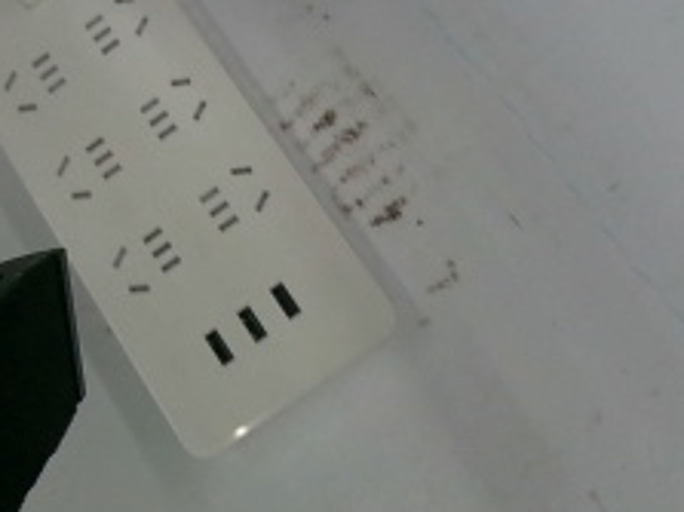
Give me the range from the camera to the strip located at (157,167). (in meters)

Around 0.240 m

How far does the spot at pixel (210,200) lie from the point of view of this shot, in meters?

Around 0.237 m

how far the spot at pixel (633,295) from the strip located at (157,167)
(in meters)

Around 0.180 m

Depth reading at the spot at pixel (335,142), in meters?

Around 0.264 m

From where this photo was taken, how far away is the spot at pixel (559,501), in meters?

Around 0.241 m

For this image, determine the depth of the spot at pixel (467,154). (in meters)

Around 0.259 m

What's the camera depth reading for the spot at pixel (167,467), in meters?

Around 0.255 m

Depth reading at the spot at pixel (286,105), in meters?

Around 0.268 m

